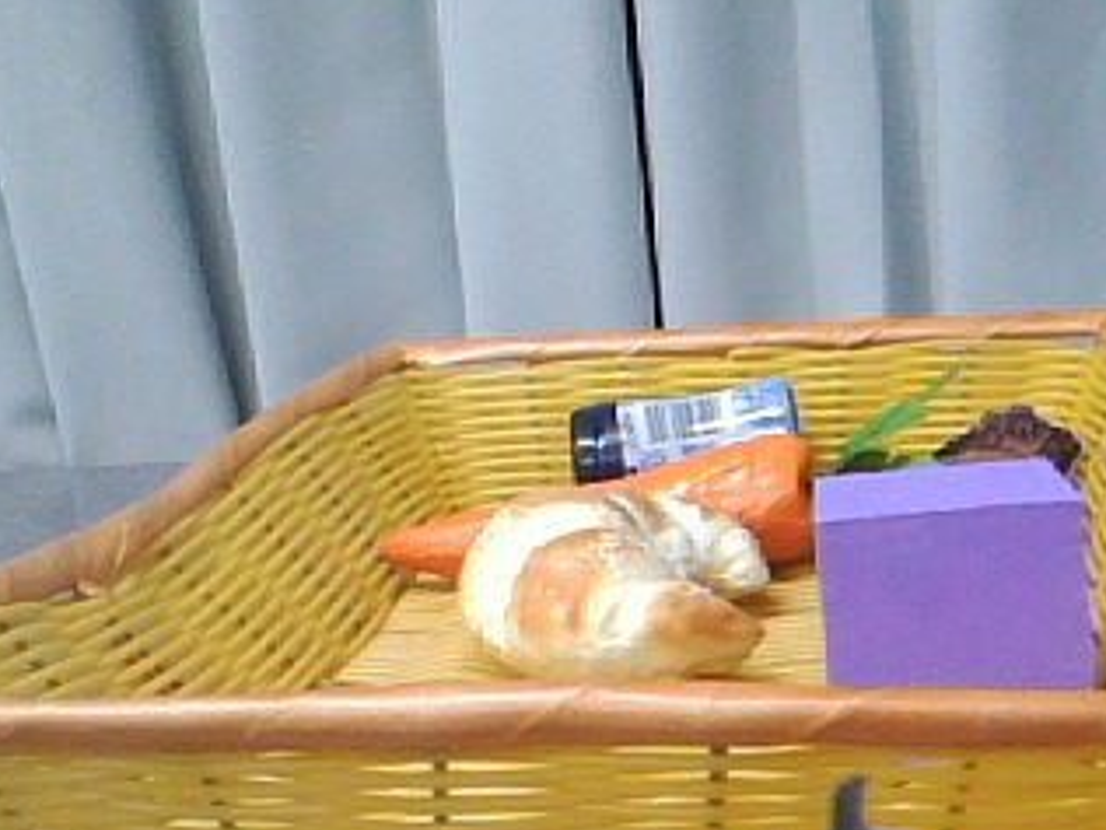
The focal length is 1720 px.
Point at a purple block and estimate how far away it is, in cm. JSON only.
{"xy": [957, 579], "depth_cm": 37.7}
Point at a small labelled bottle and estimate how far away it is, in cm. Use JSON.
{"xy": [624, 439], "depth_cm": 57.9}
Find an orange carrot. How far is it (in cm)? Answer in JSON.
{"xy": [754, 478], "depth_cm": 54.2}
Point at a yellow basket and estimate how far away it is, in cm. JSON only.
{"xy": [187, 737], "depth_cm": 27.5}
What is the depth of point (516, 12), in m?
0.735
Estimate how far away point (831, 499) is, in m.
0.400
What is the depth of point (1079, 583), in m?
0.379
